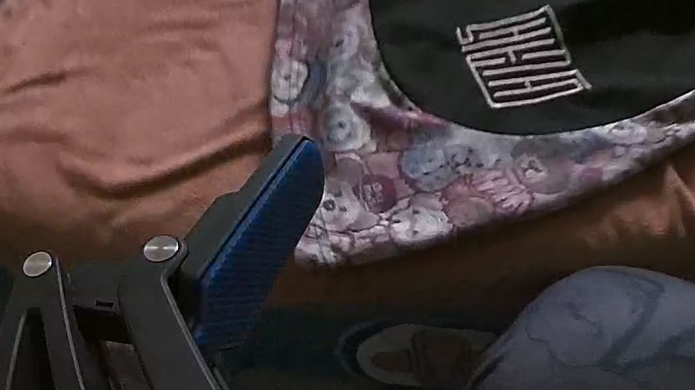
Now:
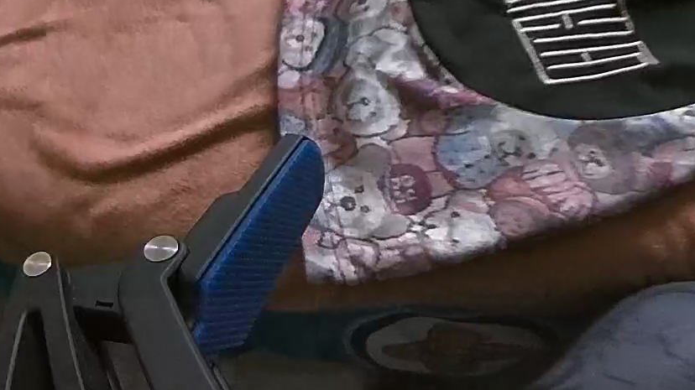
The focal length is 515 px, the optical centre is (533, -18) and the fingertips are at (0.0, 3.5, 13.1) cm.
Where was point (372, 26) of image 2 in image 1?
[346, 65]
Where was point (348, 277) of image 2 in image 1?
[329, 260]
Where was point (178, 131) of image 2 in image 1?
[188, 154]
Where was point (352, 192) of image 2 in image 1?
[332, 196]
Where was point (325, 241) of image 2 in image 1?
[310, 233]
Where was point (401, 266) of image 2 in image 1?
[371, 251]
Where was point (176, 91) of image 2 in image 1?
[185, 122]
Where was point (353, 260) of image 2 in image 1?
[333, 247]
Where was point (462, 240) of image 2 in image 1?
[421, 231]
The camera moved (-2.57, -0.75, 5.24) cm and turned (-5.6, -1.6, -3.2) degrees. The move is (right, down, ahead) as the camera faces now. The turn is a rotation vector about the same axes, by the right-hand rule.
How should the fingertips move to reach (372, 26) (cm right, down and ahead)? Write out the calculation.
Match in image 1: (346, 65)
Lens distortion: too large to triangulate
Depth by eye ≈ 26.5 cm
Right of the camera ≈ -8.6 cm
Down from the camera ≈ 2.3 cm
From the fingertips = (right, down, depth) - fingertips = (-8.6, 2.3, 26.5) - (0.0, 3.5, 13.1) = (-8.6, -1.2, 13.4) cm
Between the fingers? no
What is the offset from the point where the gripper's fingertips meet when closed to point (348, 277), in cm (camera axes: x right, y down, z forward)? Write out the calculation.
Match in image 1: (329, 260)
Lens distortion: large, but it has little effect on this depth
Without the rotation = (329, 260) rotated by (5.6, 1.6, 3.2) degrees = (341, 185)
Parallax in y = 185 - 277 = -92 px
Pixels from centre = 185 - (-18) = 203 px
Depth = (focal length × move down - pixels from centre × move ahead) / parallax = (515 × (-0.75) - 203 × 5.24) / (-92) = (-386.25 - 1063.72) / (-92) = -1449.97 / (-92) = 15.8 cm
Right of the camera ≈ -6.8 cm
Down from the camera ≈ 10.8 cm
From the fingertips = (right, down, depth) - fingertips = (-6.8, 10.8, 15.8) - (0.0, 3.5, 13.1) = (-6.8, 7.3, 2.7) cm
Between the fingers? no
